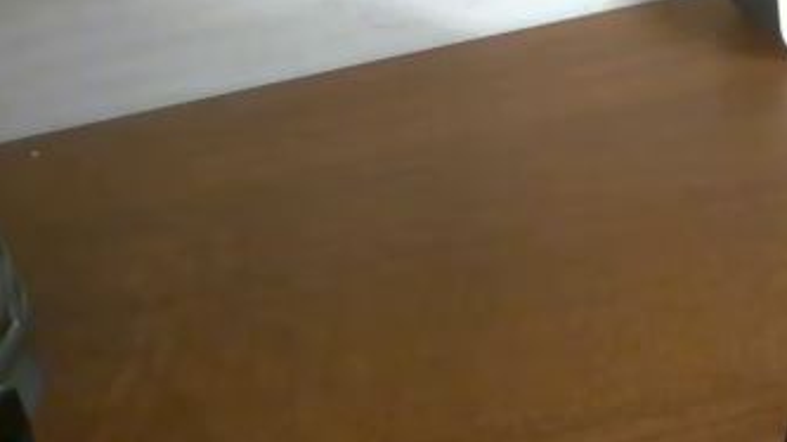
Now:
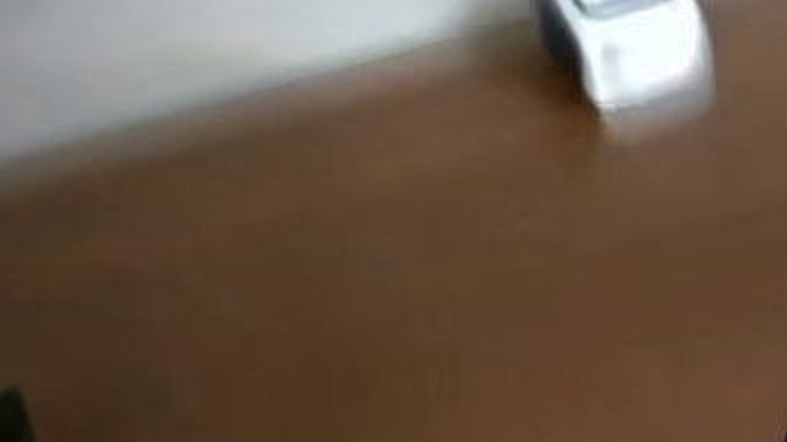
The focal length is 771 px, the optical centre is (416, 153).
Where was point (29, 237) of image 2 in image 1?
[190, 154]
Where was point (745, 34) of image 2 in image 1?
out of view
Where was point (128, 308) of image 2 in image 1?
[269, 208]
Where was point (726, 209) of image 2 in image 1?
out of view
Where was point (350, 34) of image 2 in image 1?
out of view
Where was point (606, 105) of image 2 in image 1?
out of view
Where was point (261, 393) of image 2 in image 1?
[388, 279]
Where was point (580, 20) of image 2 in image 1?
out of view
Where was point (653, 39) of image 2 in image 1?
out of view
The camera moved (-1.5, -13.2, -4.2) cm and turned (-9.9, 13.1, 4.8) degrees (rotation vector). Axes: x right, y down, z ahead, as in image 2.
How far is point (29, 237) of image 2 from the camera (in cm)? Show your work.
In image 1: (190, 154)
Lens distortion: small
Without the rotation = (190, 154) rotated by (9.9, -13.1, -4.8) degrees = (-29, 42)
Shift in y = 42 - 237 = -195 px
Pixels from centre = 42 - 153 = -111 px
Depth = (focal length * move down - pixels from centre * move ahead) / shift = (771 * (-13.2) - (-111) * (-4.2)) / (-195) = (-10177.2 - 466.2) / (-195) = -10643.4 / (-195) = 54.6 cm
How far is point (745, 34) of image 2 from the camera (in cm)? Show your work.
In image 1: out of view, so can't triangulate
Depth by eye: about 59.6 cm
